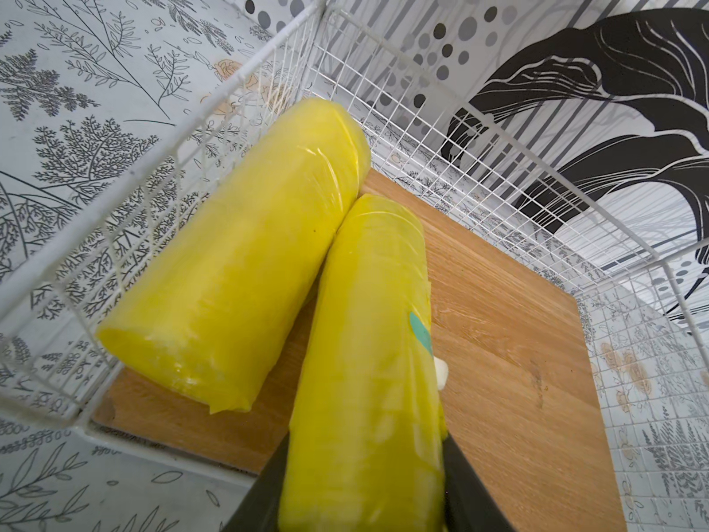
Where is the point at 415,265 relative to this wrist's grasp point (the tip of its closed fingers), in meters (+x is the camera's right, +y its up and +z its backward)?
(0.021, 0.051, -0.022)

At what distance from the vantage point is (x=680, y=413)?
292 mm

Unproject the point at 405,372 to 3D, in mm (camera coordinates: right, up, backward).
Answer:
(14, -27, -80)

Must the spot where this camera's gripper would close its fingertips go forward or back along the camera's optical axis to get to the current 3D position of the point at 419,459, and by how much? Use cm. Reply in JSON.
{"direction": "back", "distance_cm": 3.0}

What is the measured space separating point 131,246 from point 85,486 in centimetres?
8.6

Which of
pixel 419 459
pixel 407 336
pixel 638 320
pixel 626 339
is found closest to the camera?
pixel 419 459

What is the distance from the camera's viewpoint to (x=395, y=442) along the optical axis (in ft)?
0.219

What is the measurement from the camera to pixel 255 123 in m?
0.206

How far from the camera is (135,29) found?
7.77 inches

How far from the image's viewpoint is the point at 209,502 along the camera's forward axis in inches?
4.37

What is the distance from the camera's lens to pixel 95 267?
5.09 inches

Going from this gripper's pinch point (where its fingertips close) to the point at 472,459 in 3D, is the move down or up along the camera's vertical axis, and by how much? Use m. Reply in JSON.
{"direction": "down", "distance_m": 0.043}

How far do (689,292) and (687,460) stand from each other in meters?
0.240

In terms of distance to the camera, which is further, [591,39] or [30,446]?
[591,39]

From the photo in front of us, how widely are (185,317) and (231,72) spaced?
0.203 metres

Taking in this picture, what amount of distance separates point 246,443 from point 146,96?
18.6 centimetres

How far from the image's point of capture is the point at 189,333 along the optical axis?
8.1 centimetres

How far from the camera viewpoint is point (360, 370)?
0.078 metres

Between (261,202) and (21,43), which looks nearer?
(261,202)

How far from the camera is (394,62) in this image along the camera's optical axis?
0.290m

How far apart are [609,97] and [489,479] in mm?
318

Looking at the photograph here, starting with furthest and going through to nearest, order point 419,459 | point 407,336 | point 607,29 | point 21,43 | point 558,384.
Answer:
point 607,29, point 558,384, point 21,43, point 407,336, point 419,459

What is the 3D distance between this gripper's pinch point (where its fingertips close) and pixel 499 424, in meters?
0.116

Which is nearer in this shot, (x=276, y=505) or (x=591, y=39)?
(x=276, y=505)

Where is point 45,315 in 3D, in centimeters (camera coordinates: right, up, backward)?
(-11.6, -1.7, -11.5)

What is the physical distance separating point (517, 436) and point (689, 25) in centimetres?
31.8

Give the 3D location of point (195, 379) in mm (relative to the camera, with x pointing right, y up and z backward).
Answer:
(-48, -32, -91)
